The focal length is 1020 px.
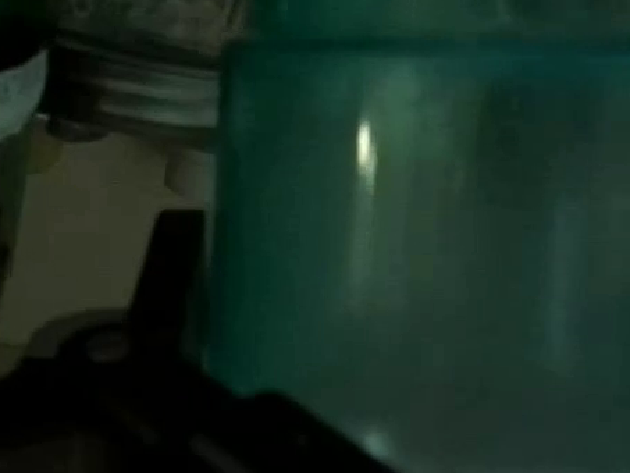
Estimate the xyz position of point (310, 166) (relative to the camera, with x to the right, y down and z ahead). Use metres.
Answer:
(-0.001, -0.009, 0.129)

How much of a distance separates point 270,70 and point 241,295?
30mm

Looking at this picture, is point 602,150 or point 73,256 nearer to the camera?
point 602,150

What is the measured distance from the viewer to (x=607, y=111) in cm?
12.5

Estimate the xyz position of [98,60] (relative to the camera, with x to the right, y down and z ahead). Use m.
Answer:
(-0.045, -0.036, 0.206)

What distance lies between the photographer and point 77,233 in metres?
0.429

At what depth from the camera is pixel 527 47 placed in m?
0.124

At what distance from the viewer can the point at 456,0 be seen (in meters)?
0.126

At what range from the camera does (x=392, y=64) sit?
12.5 centimetres

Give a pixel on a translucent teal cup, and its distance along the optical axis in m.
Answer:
(499,162), 0.125 m

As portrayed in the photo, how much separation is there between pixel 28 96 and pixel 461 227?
0.088 m

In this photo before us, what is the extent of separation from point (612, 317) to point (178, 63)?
4.46 inches

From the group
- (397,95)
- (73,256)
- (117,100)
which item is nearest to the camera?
(397,95)

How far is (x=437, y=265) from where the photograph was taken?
126 mm

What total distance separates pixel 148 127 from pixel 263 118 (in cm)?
8.7

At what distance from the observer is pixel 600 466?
0.130 m

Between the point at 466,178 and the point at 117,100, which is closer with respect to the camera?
the point at 466,178

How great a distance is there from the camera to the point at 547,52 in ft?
0.407
